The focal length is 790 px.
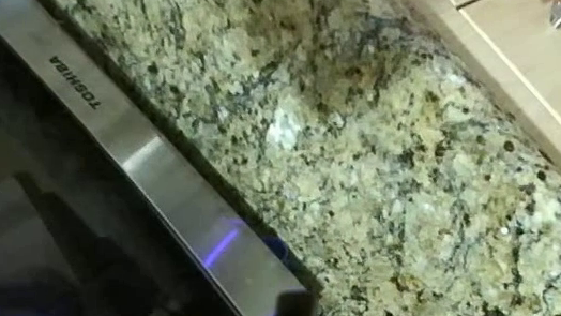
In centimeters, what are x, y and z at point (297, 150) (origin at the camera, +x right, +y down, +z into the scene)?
(1.2, -0.5, 52.5)

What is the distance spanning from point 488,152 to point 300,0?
144mm

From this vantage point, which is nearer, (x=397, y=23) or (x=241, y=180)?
(x=397, y=23)

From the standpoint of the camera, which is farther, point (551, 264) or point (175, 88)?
point (175, 88)

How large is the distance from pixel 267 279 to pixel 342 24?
0.17 metres

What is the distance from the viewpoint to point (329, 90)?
1.600 ft

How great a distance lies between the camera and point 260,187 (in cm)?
56.4

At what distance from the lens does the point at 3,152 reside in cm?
55.5

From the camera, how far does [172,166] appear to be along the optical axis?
0.56 meters

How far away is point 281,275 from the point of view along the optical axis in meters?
0.53

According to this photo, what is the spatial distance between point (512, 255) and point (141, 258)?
0.23 m

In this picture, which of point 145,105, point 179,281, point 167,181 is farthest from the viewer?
point 145,105

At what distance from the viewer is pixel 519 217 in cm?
42.6

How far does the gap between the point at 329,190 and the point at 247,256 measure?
0.231ft

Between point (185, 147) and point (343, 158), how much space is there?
0.491 ft

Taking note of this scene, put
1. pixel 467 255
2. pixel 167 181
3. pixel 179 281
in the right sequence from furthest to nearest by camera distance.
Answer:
pixel 167 181, pixel 179 281, pixel 467 255

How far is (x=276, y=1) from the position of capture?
48.9 centimetres

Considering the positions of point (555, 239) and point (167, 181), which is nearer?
point (555, 239)

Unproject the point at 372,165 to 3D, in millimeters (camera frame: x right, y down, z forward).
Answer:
(57, 5, 486)

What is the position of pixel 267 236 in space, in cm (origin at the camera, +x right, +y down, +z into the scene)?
(-0.9, 5.7, 57.9)

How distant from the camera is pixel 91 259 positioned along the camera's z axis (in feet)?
1.68

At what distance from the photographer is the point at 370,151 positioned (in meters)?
0.48

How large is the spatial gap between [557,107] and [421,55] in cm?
14.3
